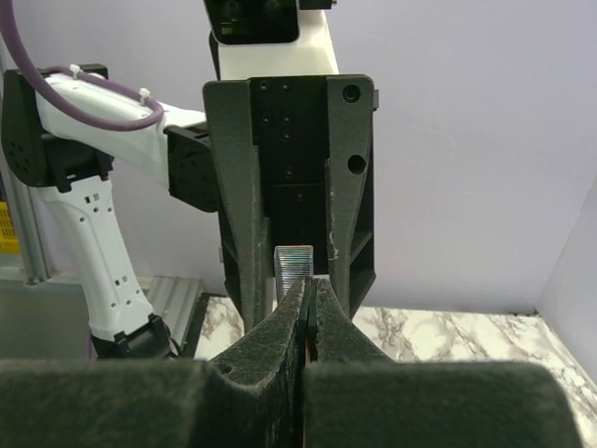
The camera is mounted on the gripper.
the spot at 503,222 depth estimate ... 829 millimetres
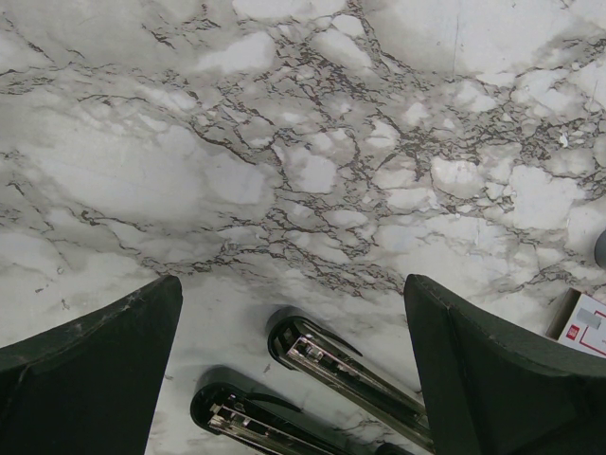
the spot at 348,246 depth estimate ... 242 millimetres
